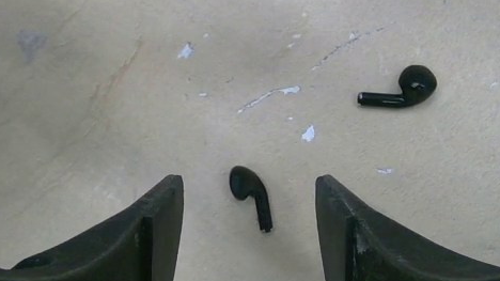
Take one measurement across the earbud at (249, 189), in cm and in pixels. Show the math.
True size ≈ 2.9 cm
Edges: (233, 169), (272, 219)
Size in the image = √((272 - 233)² + (219 - 169)²) = 63 px
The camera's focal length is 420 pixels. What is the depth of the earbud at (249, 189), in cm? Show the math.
Distance = focal length · true size / size in the image = 420 · 2.9 / 63 = 19.3 cm
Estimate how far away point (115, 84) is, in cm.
20.8
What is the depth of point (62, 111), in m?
0.213
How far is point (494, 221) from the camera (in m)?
0.177
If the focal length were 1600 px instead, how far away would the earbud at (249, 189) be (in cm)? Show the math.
Distance = focal length · true size / size in the image = 1600 · 2.9 / 63 = 73.7 cm
